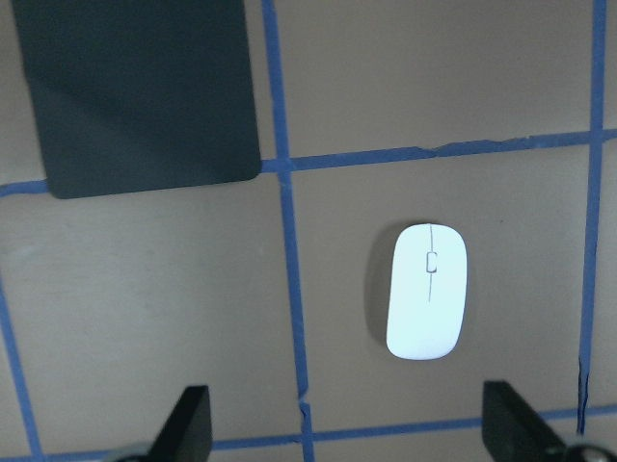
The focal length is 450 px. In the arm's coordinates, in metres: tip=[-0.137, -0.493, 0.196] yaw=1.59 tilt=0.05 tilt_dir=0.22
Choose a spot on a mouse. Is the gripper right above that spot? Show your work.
Mouse: at (429, 262)
Where the gripper would land: (323, 263)
Offset right in the image ~ 0.082 m
Offset up in the image ~ 0.002 m
Image right, in the arm's axes = (cos(yaw), sin(yaw)) = (cos(1.59), sin(1.59)) = (-0.019, 1.000)
Image up, in the arm's axes = (-sin(yaw), cos(yaw)) = (-1.000, -0.019)
Move = offset right * image right + offset up * image up = 0.082 * (-0.019, 1.000) + 0.002 * (-1.000, -0.019) = (-0.004, 0.082) m
Target = tip + move = (-0.137, -0.493) + (-0.004, 0.082) = (-0.141, -0.411) m
Length of the move = sqrt((-0.004)**2 + 0.082**2) = 0.082 m
Lined up (within 0.02 m)? 0.082 >= 0.02, so no
